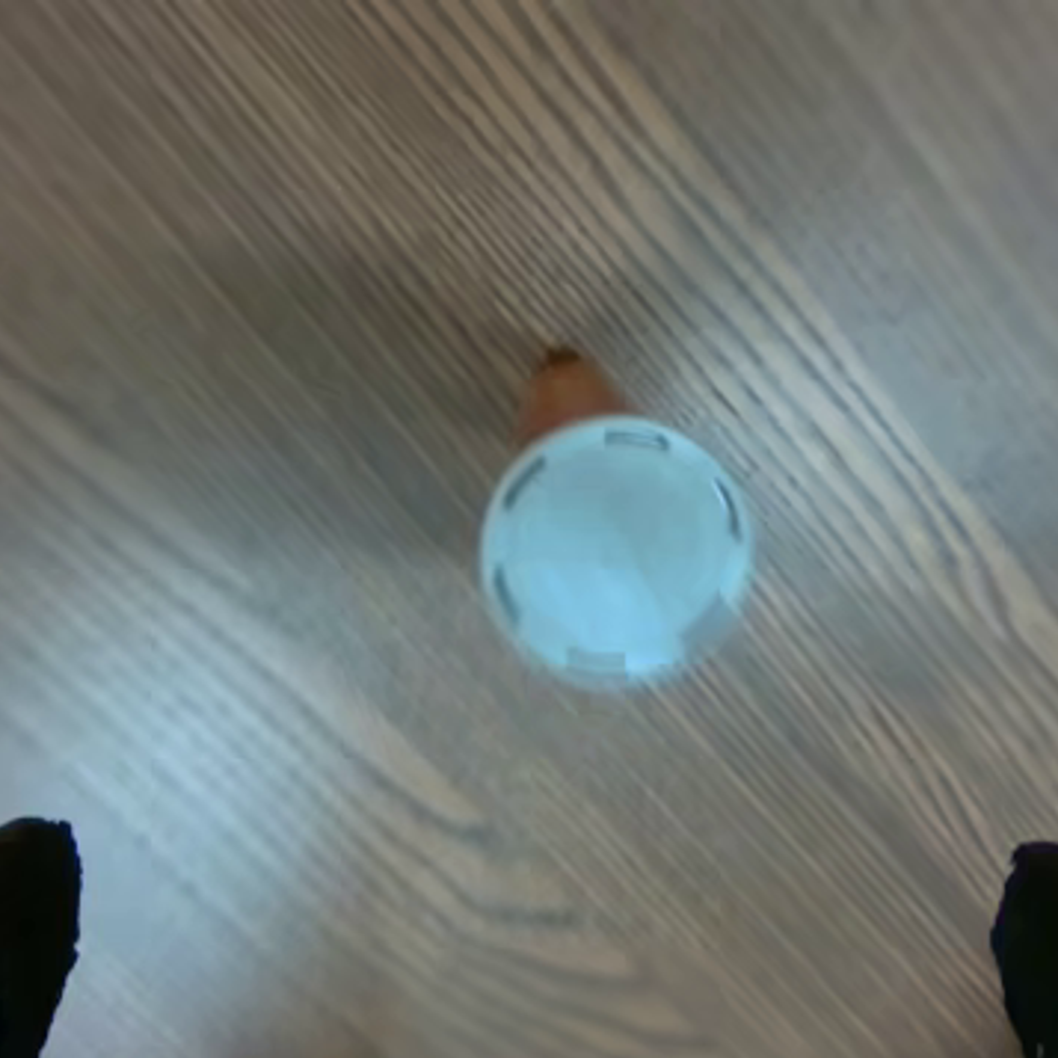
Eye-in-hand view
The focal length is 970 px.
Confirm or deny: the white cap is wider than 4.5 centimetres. No
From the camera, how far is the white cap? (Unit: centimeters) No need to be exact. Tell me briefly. It's 12 centimetres away.
